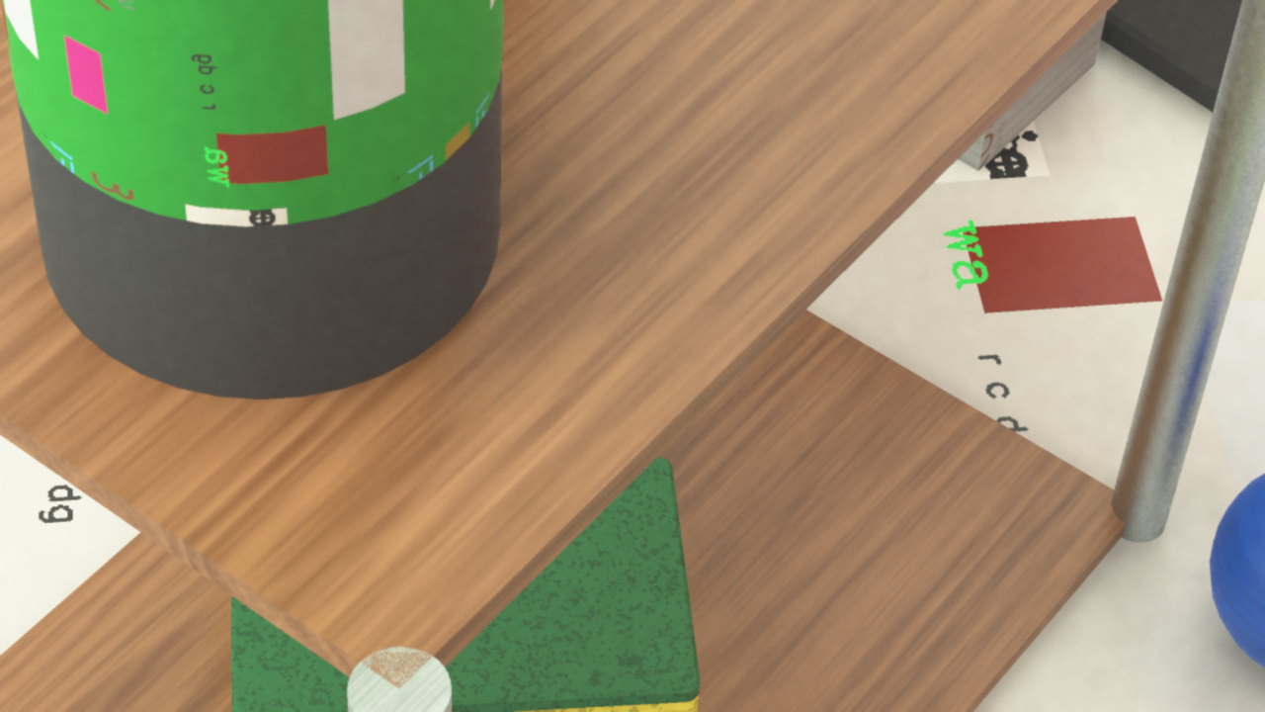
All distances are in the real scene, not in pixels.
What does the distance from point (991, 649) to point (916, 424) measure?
73 millimetres

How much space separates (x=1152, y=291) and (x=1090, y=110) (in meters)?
0.072

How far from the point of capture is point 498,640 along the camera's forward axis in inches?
27.74

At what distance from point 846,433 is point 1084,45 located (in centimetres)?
16.2

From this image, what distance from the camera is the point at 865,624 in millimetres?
746

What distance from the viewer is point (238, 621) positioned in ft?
2.313

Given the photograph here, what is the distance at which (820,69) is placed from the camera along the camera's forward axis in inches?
20.75

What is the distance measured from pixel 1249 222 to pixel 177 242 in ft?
1.046

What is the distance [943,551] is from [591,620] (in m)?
0.104

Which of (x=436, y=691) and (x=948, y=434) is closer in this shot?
(x=436, y=691)

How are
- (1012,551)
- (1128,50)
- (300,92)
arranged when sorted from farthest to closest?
1. (1128,50)
2. (1012,551)
3. (300,92)

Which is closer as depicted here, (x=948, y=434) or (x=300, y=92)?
(x=300, y=92)

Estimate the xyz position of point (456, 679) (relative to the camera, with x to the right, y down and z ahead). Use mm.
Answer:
(-41, 76, 697)

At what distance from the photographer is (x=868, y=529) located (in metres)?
0.765

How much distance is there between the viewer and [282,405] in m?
0.471

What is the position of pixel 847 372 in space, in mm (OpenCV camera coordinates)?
(58, 4, 800)

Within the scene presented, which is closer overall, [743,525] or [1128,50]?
[743,525]

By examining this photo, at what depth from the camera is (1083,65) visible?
2.897 feet

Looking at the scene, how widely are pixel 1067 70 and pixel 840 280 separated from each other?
0.104 m

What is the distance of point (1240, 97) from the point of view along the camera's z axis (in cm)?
65.5

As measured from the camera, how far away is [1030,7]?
1.771ft

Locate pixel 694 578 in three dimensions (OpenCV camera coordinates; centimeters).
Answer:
(1.6, 5.6, 75.3)

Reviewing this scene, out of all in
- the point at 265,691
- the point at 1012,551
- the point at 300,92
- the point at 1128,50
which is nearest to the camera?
the point at 300,92
